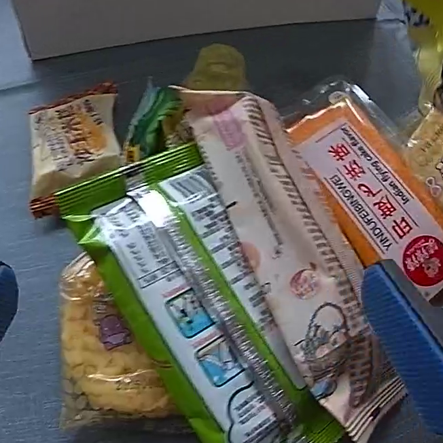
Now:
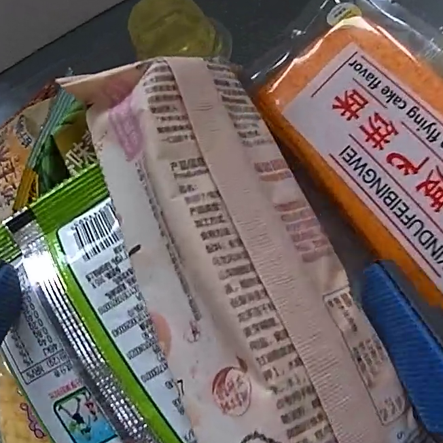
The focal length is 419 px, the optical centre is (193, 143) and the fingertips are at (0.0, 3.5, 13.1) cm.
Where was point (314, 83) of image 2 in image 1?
[317, 135]
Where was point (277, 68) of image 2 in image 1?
[290, 120]
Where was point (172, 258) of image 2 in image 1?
[262, 209]
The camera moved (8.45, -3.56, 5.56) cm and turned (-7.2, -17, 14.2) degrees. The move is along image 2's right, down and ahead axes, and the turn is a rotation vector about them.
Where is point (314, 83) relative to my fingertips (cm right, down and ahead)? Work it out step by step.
Match in image 1: (317, 135)
Lens distortion: small
Corrected for the turn = (317, 135) rotated by (7.2, 17, -14.2) degrees = (458, 24)
Shift in x = 458 - 314 = 144 px
Pixels from centre = 458 - 193 = 265 px
Depth = (focal length * move right - pixels from centre * move ahead) / shift = (419 * 8.45 - 265 * 5.56) / 144 = (3540.55 - 1473.4) / 144 = 2067.15 / 144 = 14.4 cm
Right of the camera = (x - centre x) * depth / focal length = (314 - 193) * 14.4 / 419 = 4.2 cm
Down from the camera = (y - centre y) * depth / focal length = (83 - 143) * 14.4 / 419 = -2.1 cm
From the fingertips = (right, down, depth) - fingertips = (4.2, -2.1, 14.4) - (0.0, 3.5, 13.1) = (4.2, -5.6, 1.3) cm
Between the fingers? no
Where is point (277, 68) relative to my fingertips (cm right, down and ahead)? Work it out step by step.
Match in image 1: (290, 120)
Lens distortion: small
Corrected for the turn = (290, 120) rotated by (7.2, 17, -14.2) degrees = (420, 17)
Shift in x = 420 - 277 = 143 px
Pixels from centre = 420 - 193 = 227 px
Depth = (focal length * move right - pixels from centre * move ahead) / shift = (419 * 8.45 - 227 * 5.56) / 143 = (3540.55 - 1262.12) / 143 = 2278.43 / 143 = 15.9 cm
Right of the camera = (x - centre x) * depth / focal length = (277 - 193) * 15.9 / 419 = 3.2 cm
Down from the camera = (y - centre y) * depth / focal length = (68 - 143) * 15.9 / 419 = -2.8 cm
From the fingertips = (right, down, depth) - fingertips = (3.2, -2.8, 15.9) - (0.0, 3.5, 13.1) = (3.2, -6.3, 2.8) cm
Between the fingers? no
